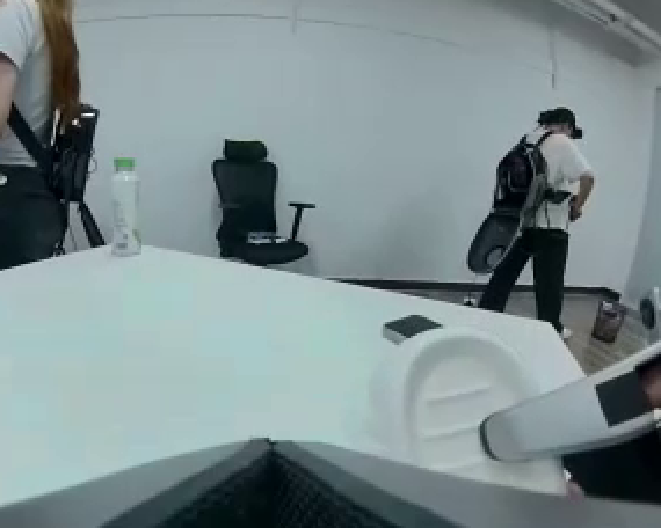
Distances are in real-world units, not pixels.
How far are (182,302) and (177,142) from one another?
2.468 m

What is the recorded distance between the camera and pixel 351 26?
2.526 m

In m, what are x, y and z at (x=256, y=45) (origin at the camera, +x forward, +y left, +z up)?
(2.406, 0.520, 1.698)

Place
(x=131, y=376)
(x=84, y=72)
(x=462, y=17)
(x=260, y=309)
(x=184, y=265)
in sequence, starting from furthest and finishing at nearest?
(x=462, y=17)
(x=84, y=72)
(x=184, y=265)
(x=260, y=309)
(x=131, y=376)

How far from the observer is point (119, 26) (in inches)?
82.80

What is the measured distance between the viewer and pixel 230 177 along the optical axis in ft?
7.932

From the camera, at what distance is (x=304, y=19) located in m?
2.435

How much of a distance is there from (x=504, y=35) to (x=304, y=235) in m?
2.604

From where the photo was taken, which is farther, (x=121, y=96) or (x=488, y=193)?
(x=488, y=193)

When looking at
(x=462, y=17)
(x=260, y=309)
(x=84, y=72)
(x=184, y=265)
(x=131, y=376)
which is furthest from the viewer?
(x=462, y=17)

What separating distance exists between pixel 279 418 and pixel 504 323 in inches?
16.76

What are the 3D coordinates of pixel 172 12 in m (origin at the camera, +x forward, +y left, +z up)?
(2.186, 1.138, 1.970)

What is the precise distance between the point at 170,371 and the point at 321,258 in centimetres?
269.0

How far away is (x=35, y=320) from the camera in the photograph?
0.304 m

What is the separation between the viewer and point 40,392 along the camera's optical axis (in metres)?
0.206

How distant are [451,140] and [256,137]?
5.399ft

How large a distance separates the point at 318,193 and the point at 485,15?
2259 millimetres

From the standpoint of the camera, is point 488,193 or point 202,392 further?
point 488,193

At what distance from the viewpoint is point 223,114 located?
8.162 feet

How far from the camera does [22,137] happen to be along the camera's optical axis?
628 mm

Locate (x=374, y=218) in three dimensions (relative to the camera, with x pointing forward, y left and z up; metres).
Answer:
(2.963, -0.374, 0.381)

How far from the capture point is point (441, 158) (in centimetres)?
295.4

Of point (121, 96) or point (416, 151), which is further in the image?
point (416, 151)
